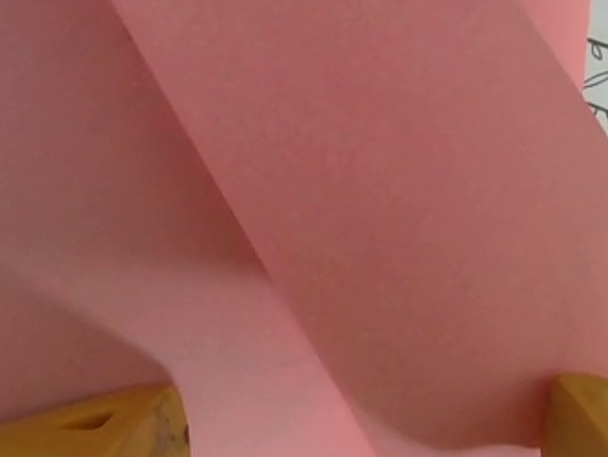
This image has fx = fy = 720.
### How far is the pink paper located at column 417, row 173 from the tool's pointing line, up or down, in the wrist camera image? Tell me briefly.
33 millimetres up in the wrist view.

### How far left/right must the TCP travel to sit in line with the pink paper located at column 417, row 173? Tell me briefly.
Should be 7 millimetres to the right.

